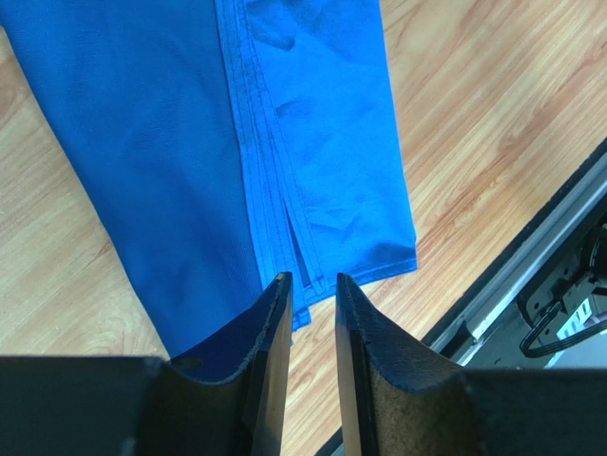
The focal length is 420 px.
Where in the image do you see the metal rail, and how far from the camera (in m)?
[575, 190], 0.332 m

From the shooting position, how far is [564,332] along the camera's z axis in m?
0.368

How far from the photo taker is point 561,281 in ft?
1.143

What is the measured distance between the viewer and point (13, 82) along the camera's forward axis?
0.500ft

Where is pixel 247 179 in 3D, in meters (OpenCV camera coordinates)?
(-0.027, -0.023, 0.202)

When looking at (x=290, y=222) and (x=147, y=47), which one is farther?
(x=290, y=222)

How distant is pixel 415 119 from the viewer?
0.786 ft

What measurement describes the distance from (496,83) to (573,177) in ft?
0.420

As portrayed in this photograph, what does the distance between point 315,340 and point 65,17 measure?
200mm

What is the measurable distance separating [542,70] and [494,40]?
0.053 m

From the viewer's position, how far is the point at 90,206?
176mm

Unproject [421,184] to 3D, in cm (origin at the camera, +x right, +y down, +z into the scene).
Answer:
(7.3, -2.7, 25.6)

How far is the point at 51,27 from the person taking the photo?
152mm

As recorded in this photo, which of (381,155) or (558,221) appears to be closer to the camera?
(381,155)

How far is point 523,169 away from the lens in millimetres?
296

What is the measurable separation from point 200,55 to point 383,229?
13.6 cm

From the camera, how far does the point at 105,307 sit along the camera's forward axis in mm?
191

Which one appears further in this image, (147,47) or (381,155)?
(381,155)
